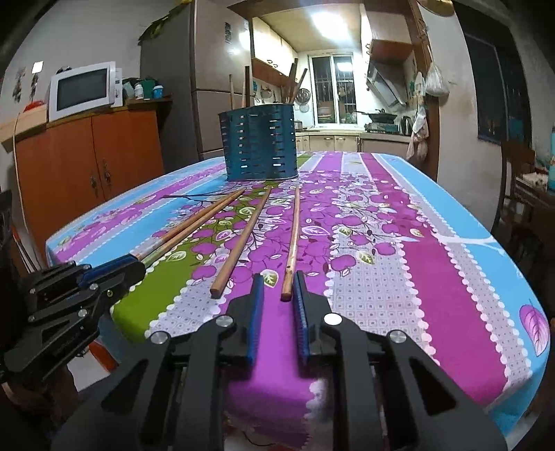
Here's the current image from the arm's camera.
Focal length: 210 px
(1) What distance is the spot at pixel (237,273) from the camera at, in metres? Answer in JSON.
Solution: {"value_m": 0.149}
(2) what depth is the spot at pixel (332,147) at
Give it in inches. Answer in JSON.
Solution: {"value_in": 116.2}
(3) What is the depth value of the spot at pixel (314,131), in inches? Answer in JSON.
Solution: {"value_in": 117.7}
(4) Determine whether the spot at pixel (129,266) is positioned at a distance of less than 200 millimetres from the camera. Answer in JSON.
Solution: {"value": true}
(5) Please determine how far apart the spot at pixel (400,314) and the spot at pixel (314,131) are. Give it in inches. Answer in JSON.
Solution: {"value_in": 130.5}
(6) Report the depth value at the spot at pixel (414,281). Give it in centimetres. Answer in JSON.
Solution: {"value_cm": 12.0}
